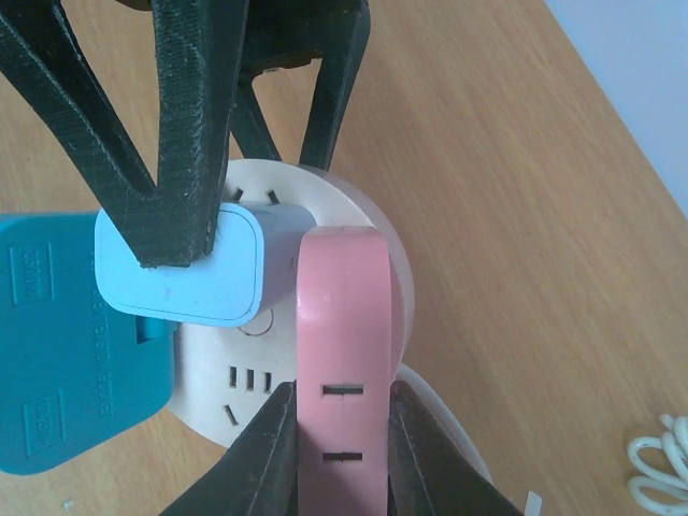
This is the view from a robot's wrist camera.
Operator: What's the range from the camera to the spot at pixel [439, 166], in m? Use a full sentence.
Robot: The spot at pixel [439, 166] lies at roughly 0.370m from the camera.
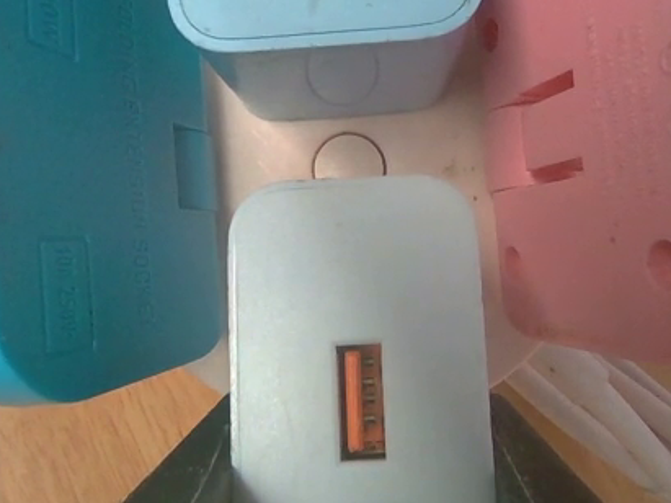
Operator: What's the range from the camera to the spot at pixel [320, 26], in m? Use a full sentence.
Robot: The spot at pixel [320, 26] lies at roughly 0.085m from the camera.
